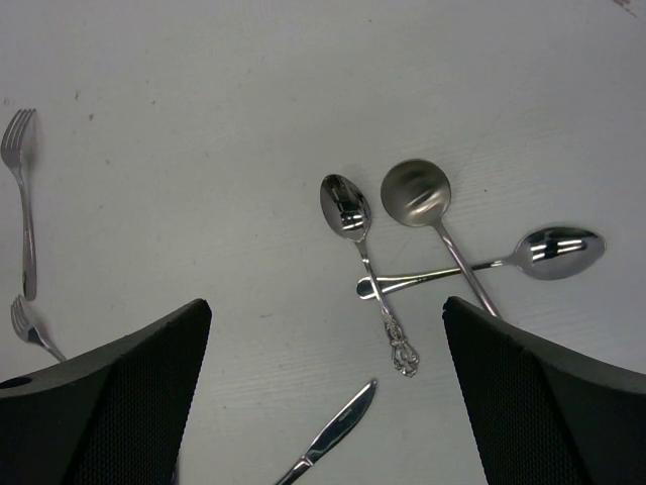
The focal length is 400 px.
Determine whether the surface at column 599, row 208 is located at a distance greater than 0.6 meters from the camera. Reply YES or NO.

NO

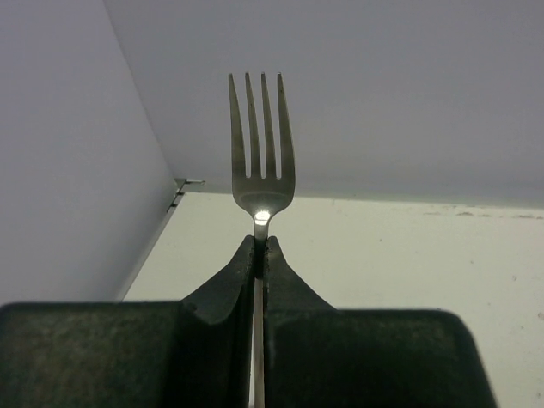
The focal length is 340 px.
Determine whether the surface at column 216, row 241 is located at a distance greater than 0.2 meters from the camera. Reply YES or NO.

YES

